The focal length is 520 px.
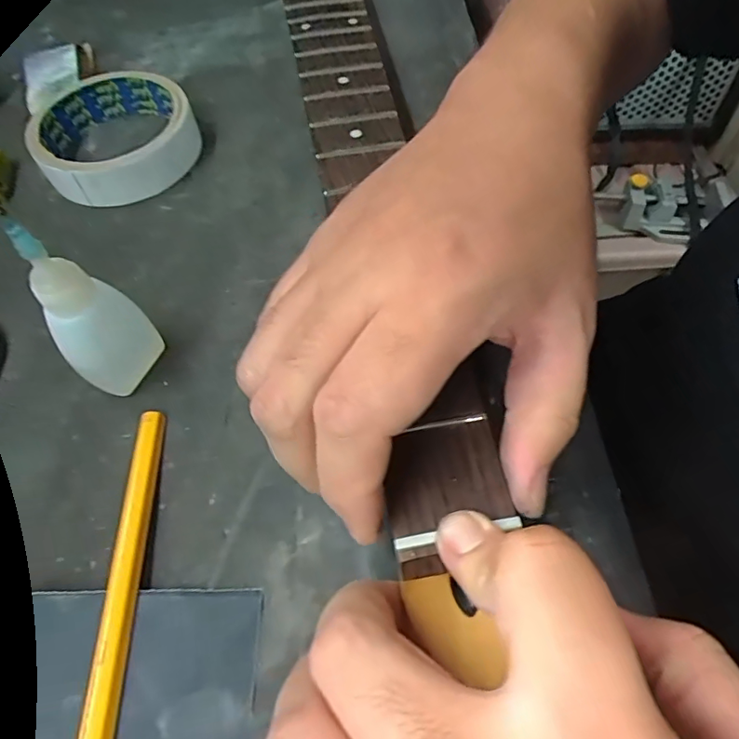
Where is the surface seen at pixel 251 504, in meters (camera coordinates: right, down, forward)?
(-0.045, 0.052, 0.199)

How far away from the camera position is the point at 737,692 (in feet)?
0.429

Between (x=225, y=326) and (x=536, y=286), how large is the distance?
0.146 metres

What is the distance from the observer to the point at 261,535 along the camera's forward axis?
19.2cm

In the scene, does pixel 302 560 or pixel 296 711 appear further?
pixel 302 560

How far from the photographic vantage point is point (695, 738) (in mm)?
127

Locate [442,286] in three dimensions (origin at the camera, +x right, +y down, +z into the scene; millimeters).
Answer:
(20, -23, 141)

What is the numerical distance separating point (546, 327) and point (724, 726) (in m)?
0.112

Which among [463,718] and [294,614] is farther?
[294,614]

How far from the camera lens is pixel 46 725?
6.22 inches

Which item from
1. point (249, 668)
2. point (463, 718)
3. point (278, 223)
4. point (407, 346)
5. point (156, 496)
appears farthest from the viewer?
point (278, 223)

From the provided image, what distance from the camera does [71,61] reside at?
342 millimetres

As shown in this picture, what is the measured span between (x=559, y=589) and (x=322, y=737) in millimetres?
60

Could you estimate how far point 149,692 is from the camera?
163 millimetres

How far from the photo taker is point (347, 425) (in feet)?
0.446

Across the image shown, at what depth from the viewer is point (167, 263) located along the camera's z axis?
26.7cm

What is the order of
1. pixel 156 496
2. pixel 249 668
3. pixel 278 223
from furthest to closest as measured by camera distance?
pixel 278 223 > pixel 156 496 > pixel 249 668

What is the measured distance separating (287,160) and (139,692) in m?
0.263

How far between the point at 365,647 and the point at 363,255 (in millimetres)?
104

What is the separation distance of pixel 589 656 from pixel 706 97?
0.921 m

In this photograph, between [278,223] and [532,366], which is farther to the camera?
[278,223]

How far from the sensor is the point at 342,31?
12.58 inches

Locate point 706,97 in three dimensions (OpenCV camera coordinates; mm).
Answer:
(496, -400, 764)
